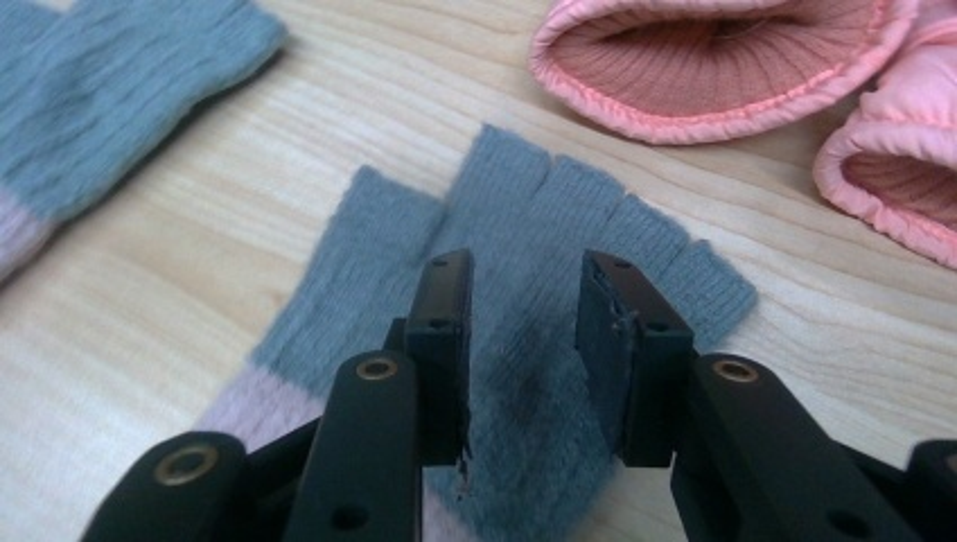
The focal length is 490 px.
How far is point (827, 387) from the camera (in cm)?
13.3
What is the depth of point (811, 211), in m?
0.154
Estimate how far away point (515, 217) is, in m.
0.135
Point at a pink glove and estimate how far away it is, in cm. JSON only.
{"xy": [682, 71], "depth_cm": 14.7}
